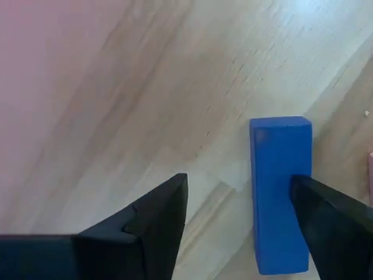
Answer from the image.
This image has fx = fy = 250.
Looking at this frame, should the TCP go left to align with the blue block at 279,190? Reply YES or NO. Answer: NO
